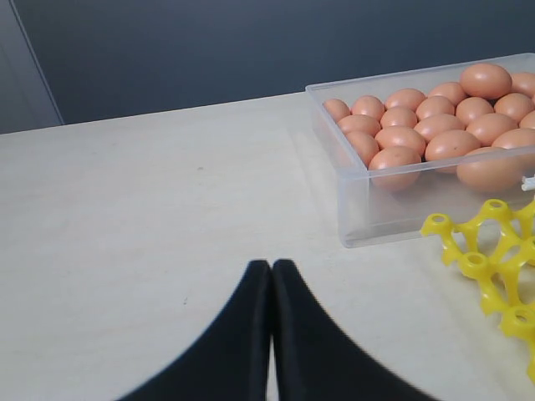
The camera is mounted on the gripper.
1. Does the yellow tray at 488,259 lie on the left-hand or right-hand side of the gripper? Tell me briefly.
Right!
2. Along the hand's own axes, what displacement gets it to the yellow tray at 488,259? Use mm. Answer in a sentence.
Go 155 mm to the right, 81 mm down and 153 mm forward.
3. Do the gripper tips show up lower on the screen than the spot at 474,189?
Yes.
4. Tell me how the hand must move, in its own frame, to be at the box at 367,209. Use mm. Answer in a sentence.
In the end effector's own frame, reaching the box at 367,209 takes a move of 84 mm to the right, 71 mm down and 216 mm forward.
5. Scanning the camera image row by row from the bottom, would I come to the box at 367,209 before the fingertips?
No.
